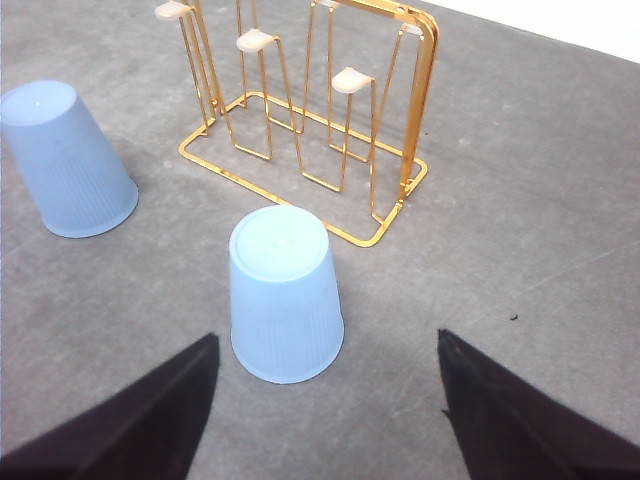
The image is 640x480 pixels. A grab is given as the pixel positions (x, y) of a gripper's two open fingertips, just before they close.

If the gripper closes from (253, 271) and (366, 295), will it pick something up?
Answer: No

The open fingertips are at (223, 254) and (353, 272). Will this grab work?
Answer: Yes

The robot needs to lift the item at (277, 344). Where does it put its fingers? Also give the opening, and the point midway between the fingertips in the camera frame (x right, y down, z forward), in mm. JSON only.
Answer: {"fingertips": [[213, 291], [350, 277]], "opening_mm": 83, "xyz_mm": [-28, 28, 274]}

